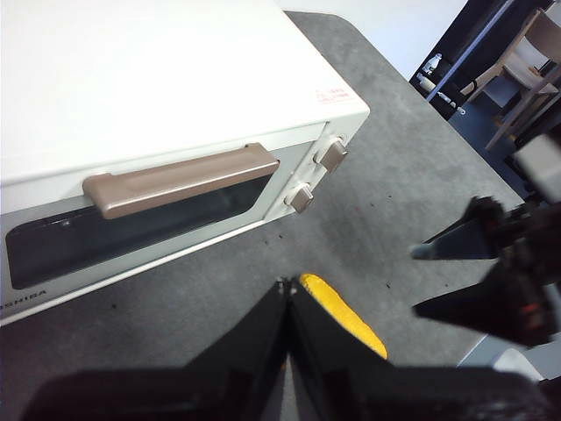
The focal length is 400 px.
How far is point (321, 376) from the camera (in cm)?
7.3
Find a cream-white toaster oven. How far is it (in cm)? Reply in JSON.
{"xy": [170, 126], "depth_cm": 26.4}
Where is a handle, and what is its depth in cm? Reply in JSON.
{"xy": [127, 193], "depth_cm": 23.5}
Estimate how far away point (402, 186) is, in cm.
70.5
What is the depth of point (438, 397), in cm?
5.1
